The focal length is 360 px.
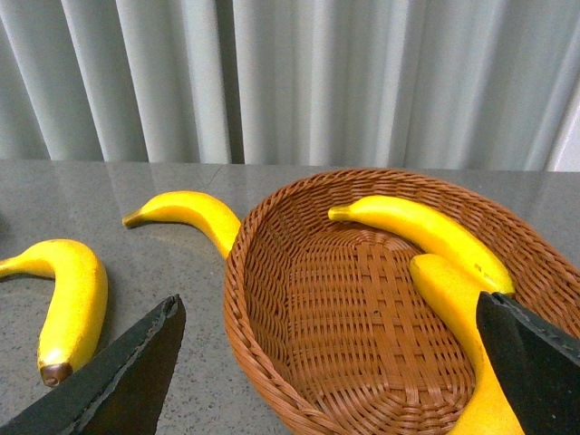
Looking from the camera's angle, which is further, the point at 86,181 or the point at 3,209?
the point at 86,181

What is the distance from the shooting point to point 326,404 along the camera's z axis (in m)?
0.23

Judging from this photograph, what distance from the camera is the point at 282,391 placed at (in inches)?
6.84

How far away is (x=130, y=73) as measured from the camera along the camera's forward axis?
1.981 ft

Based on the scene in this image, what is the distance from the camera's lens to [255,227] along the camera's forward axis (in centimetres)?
31.4

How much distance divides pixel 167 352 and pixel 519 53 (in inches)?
26.27

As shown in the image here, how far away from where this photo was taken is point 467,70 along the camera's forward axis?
56.2 centimetres

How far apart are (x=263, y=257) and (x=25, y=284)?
0.786 ft

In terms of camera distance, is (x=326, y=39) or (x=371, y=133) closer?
(x=326, y=39)

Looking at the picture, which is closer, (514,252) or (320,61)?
(514,252)

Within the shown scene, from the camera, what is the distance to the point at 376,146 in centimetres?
63.5

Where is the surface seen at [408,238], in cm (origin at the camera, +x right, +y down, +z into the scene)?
(12.3, 1.8, 37.7)

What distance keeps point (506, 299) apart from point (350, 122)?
1.872ft

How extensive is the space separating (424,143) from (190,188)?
40.9 centimetres

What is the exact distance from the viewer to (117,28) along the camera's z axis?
0.56 metres

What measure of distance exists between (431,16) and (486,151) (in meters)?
0.25

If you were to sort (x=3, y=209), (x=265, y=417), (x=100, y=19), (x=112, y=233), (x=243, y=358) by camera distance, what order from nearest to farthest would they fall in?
(x=243, y=358), (x=265, y=417), (x=112, y=233), (x=3, y=209), (x=100, y=19)

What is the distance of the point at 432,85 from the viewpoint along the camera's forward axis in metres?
0.59

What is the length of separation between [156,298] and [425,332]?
0.772 feet

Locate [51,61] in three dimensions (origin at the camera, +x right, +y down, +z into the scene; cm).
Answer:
(-38.8, -26.0, 57.8)

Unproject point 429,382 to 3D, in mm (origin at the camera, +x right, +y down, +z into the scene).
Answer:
(94, 110, 245)

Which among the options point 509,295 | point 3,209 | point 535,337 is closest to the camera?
point 535,337

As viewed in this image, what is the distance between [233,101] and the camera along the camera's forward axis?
0.60m
